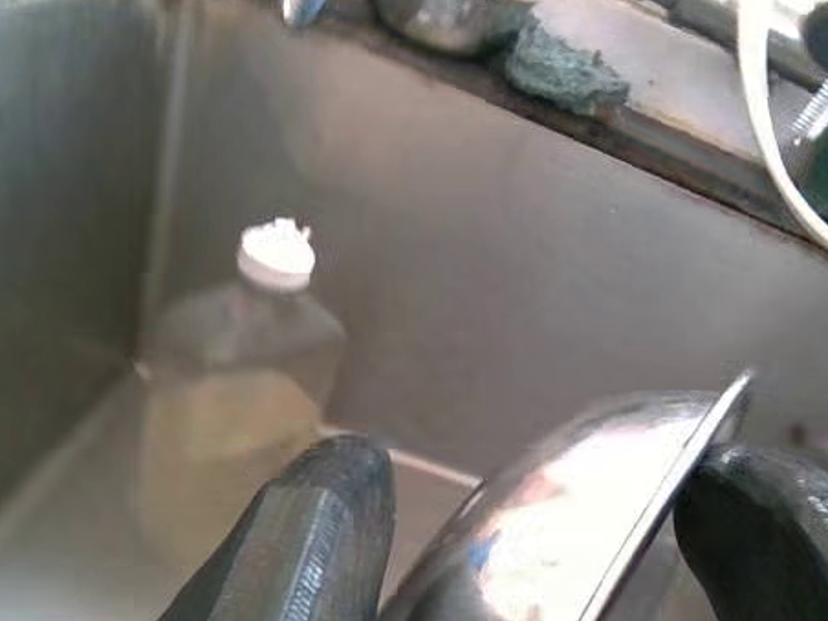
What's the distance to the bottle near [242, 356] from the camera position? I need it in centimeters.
29.8

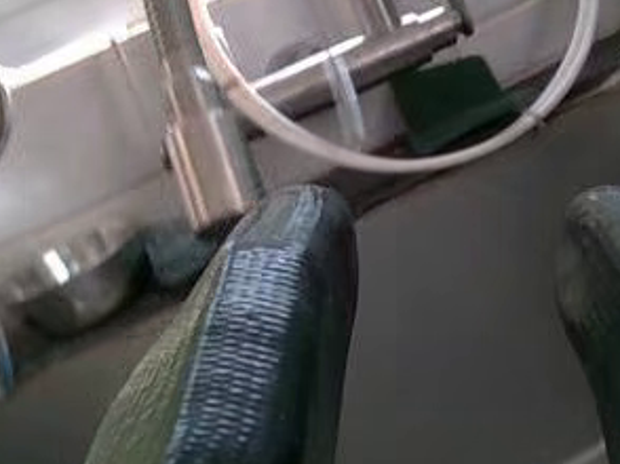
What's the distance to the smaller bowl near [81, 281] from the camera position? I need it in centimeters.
45.5

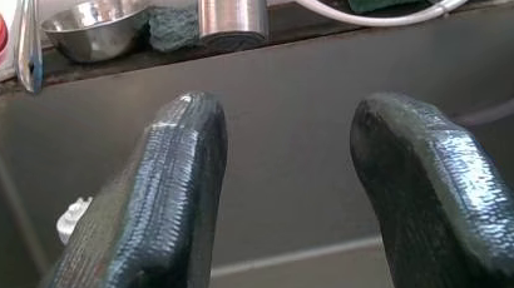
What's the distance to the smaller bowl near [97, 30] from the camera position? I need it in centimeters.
37.9

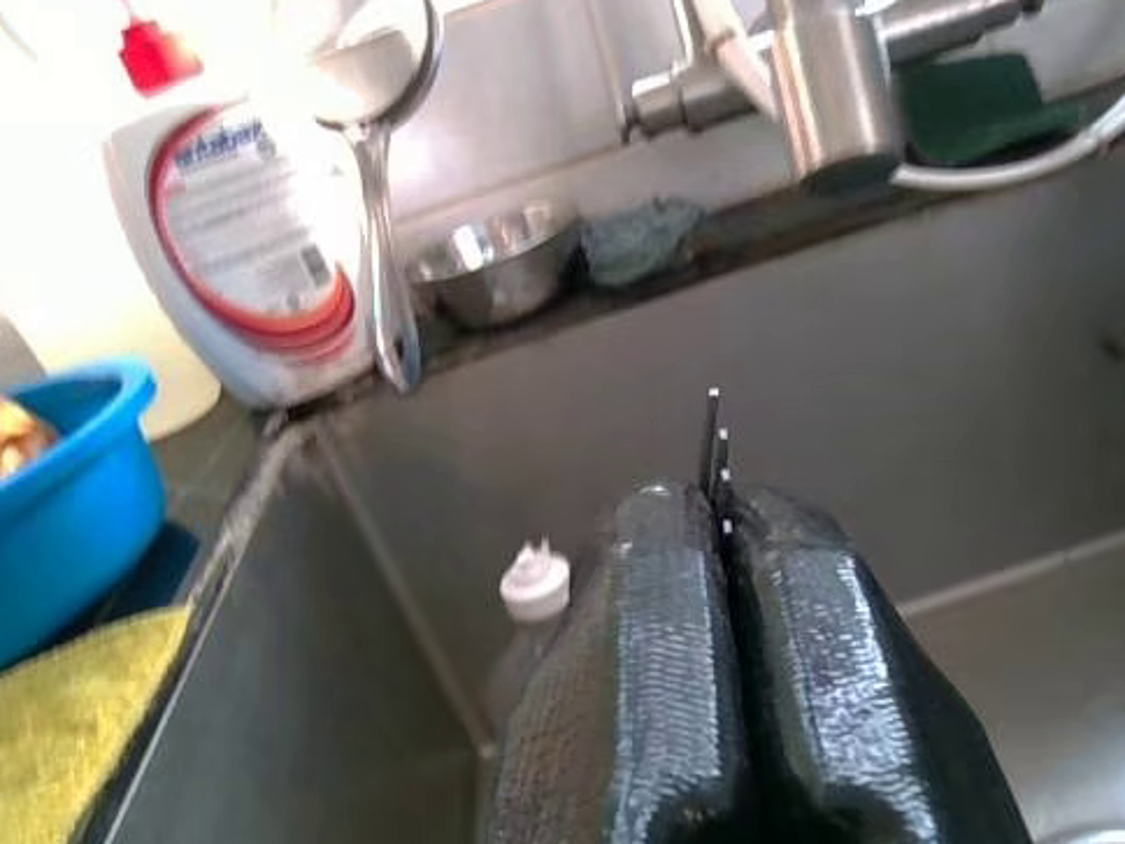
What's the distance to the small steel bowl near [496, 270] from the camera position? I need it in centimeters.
40.7

